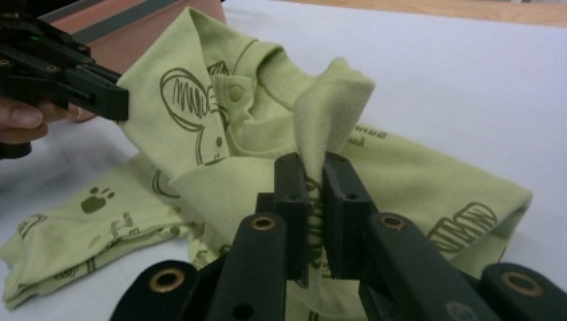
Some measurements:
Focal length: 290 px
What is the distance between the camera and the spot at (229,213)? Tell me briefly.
Depth: 11.9 cm.
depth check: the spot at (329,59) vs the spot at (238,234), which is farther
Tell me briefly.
The spot at (329,59) is the farther one.
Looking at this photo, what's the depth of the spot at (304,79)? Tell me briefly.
Roughly 18.4 cm from the viewpoint.
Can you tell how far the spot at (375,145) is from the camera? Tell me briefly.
It's roughly 16.3 cm from the lens.
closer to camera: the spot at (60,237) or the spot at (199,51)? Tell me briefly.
Pretty sure it's the spot at (199,51).
